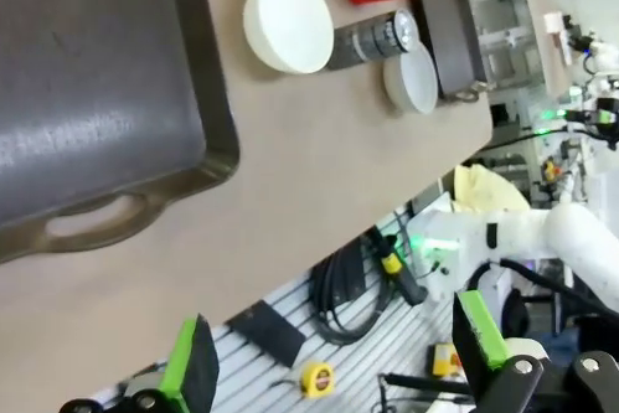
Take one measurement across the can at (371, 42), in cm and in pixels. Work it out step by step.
Actual span ≈ 4.8 cm
Opposite edges: (364, 20), (377, 60)
Apparent span = √((377 − 364)² + (60 − 20)²) = 42 px
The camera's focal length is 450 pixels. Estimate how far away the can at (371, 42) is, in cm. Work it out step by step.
Distance from the camera = focal length × actual span ÷ apparent span = 450 × 4.8 ÷ 42 = 51.4 cm
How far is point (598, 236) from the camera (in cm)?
72.8
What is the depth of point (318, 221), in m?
0.521
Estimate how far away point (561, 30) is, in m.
2.354
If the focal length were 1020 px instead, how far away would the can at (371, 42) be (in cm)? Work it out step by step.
Distance from the camera = focal length × actual span ÷ apparent span = 1020 × 4.8 ÷ 42 = 116.6 cm
